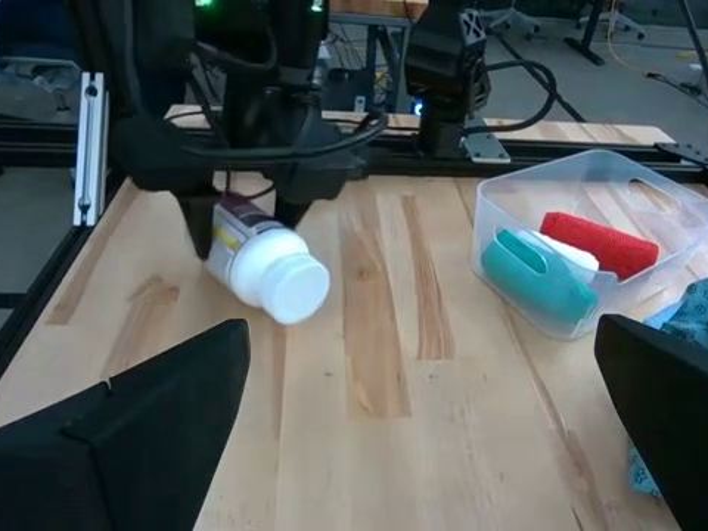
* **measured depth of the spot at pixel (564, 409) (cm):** 32.9
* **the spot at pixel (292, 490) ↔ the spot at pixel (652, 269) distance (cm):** 33.0
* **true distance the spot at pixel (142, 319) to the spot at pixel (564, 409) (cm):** 32.3
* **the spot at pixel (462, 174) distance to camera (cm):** 57.7
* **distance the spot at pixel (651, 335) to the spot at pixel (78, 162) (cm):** 52.2
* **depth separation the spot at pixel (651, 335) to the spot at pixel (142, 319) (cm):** 29.4
